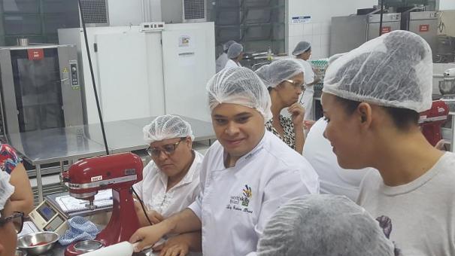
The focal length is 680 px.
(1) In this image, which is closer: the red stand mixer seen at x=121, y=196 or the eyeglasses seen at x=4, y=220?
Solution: the eyeglasses
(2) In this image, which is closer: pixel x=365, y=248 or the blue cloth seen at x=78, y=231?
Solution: pixel x=365, y=248
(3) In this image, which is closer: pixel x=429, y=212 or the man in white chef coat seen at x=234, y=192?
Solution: pixel x=429, y=212
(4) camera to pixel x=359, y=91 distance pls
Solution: about 207 centimetres
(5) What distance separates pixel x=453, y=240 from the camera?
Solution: about 197 centimetres
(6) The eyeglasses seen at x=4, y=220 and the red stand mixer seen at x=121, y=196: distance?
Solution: about 91 centimetres
